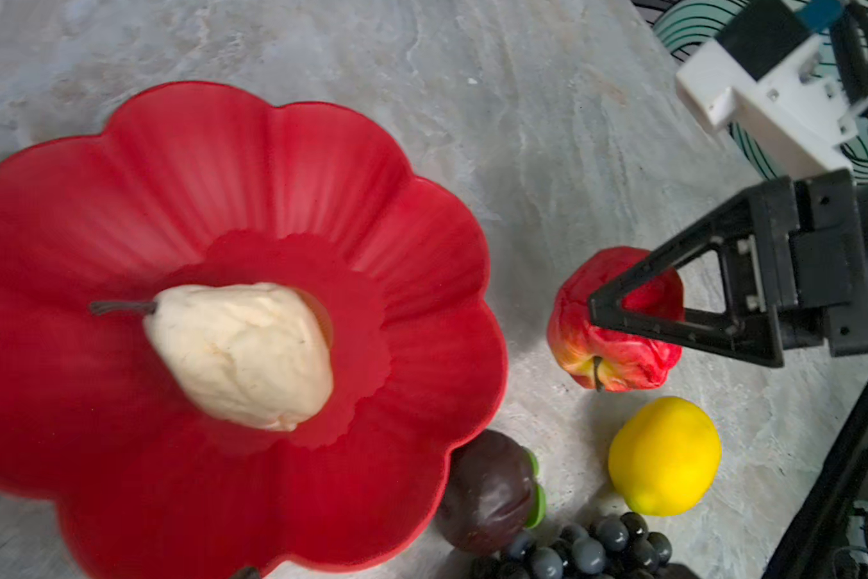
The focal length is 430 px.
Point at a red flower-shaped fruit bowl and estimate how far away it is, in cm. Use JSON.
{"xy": [220, 189], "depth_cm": 26.3}
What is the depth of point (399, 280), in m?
0.293
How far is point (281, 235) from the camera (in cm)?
28.0
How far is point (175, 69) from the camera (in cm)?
29.5
